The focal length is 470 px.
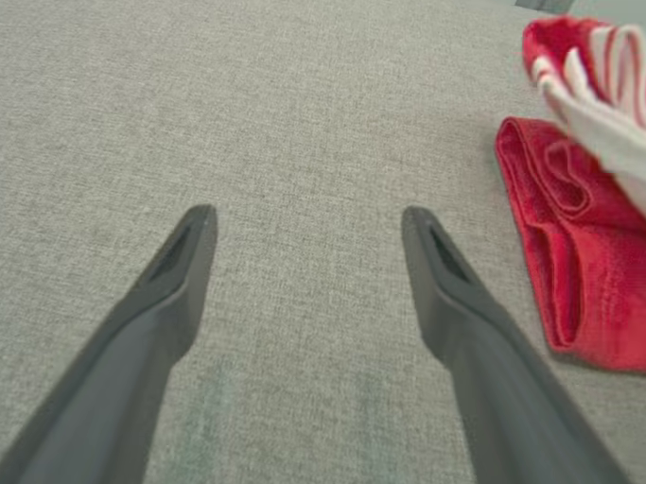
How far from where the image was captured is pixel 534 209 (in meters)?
0.20

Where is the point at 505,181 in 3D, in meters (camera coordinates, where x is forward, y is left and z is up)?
(0.213, -0.084, 0.028)

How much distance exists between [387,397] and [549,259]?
0.279ft

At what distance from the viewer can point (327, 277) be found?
0.17 meters

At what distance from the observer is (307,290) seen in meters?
0.17

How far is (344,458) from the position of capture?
5.54 inches

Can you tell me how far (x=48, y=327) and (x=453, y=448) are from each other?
13.1 cm

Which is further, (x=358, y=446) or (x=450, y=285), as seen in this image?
(x=358, y=446)

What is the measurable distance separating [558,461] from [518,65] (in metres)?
0.28

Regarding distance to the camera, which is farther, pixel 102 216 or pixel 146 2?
pixel 146 2

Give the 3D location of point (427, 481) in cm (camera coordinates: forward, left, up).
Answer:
(14.2, -3.0, -6.9)

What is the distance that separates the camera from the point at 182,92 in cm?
22.0

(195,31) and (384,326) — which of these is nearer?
(384,326)

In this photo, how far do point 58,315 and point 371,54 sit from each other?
0.21 meters

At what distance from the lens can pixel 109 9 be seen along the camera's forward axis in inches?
10.45

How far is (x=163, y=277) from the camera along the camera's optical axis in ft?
0.27

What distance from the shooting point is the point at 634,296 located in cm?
17.0

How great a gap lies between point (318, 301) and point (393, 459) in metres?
0.05

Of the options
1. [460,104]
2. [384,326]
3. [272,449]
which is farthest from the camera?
[460,104]

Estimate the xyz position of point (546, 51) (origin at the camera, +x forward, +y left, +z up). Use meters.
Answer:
(0.179, -0.089, 0.076)

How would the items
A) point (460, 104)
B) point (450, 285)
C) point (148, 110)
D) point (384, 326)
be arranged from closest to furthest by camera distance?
point (450, 285)
point (384, 326)
point (148, 110)
point (460, 104)

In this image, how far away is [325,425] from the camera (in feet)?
0.47

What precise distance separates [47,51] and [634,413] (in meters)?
0.31
